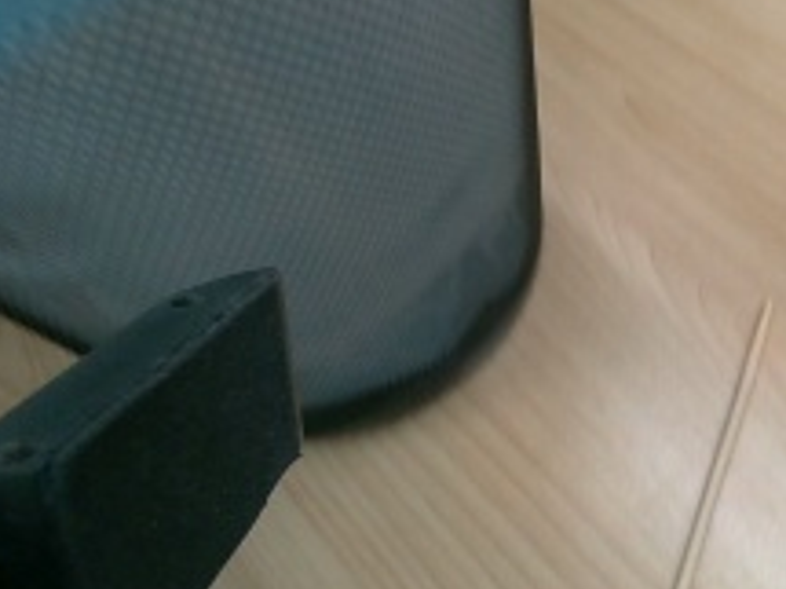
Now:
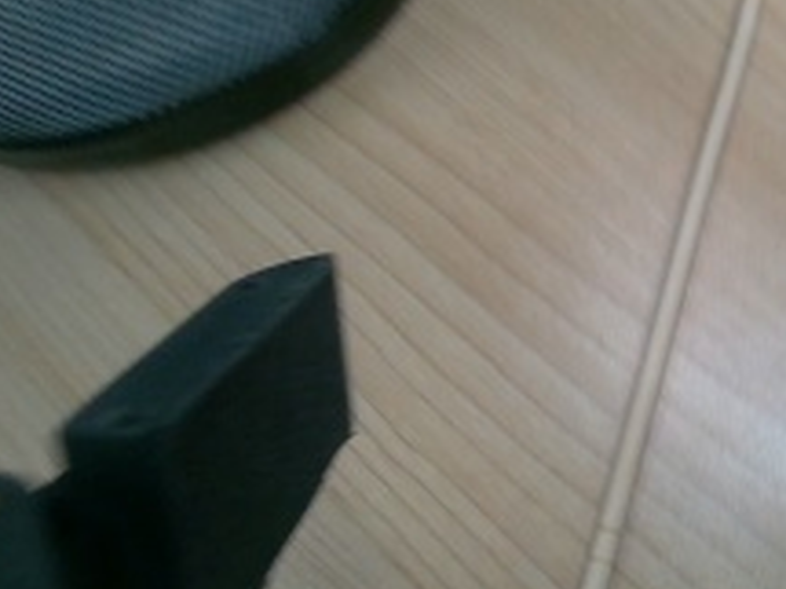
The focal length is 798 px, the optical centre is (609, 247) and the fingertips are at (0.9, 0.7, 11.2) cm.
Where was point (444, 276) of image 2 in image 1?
[531, 550]
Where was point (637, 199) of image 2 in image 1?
[666, 506]
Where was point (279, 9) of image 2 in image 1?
[425, 329]
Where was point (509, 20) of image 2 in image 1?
[584, 348]
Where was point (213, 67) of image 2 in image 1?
[381, 367]
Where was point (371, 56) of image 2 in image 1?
[486, 369]
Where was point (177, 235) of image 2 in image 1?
[348, 498]
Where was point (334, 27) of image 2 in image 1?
[462, 346]
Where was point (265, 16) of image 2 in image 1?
[415, 333]
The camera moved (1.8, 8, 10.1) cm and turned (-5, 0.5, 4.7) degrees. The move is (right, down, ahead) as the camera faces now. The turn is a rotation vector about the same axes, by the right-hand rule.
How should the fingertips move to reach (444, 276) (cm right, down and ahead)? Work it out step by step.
Same point in image 1: (531, 550)
Lens distortion: small
Without the rotation = (531, 550) rotated by (5, -0.5, -4.7) degrees = (548, 478)
Parallax in y = 478 − 276 = 202 px
Pixels from centre = 478 − 247 = 231 px
Depth = (focal length × move down − pixels from centre × move ahead) ÷ parallax = (798 × 8 − 231 × 10.1) ÷ 202 = (6384 − 2333.1) ÷ 202 = 4050.9 ÷ 202 = 20.1 cm
Right of the camera = (x − centre x) × depth ÷ focal length = (444 − 609) × 20.1 ÷ 798 = -4.2 cm
Down from the camera = (y − centre y) × depth ÷ focal length = (276 − 247) × 20.1 ÷ 798 = 0.7 cm
Offset = (right, down, depth) − fingertips = (-4.2, 0.7, 20.1) − (0.9, 0.7, 11.2) = (-5.1, 0.0, 8.9) cm
Is that point where the fingertips would close? no
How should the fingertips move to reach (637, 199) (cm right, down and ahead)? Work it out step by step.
Same point in image 1: (666, 506)
Lens distortion: small
Without the rotation = (666, 506) rotated by (5, -0.5, -4.7) degrees = (675, 426)
Parallax in y = 426 − 199 = 227 px
Pixels from centre = 426 − 247 = 179 px
Depth = (focal length × move down − pixels from centre × move ahead) ÷ parallax = (798 × 8 − 179 × 10.1) ÷ 227 = (6384 − 1807.9) ÷ 227 = 4576.1 ÷ 227 = 20.2 cm
Right of the camera = (x − centre x) × depth ÷ focal length = (637 − 609) × 20.2 ÷ 798 = 0.7 cm
Down from the camera = (y − centre y) × depth ÷ focal length = (199 − 247) × 20.2 ÷ 798 = -1.2 cm
Offset = (right, down, depth) − fingertips = (0.7, -1.2, 20.2) − (0.9, 0.7, 11.2) = (-0.2, -1.9, 9.0) cm
Is that point where the fingertips would close? no
